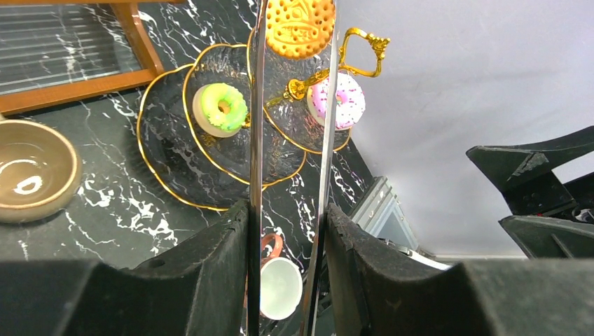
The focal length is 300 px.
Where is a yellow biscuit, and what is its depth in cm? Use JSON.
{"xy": [300, 22], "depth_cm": 14.3}
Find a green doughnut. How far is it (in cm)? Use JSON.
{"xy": [223, 105], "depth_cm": 36.7}
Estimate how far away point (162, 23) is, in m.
0.493
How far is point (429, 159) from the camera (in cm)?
71.5
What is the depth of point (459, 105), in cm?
60.9
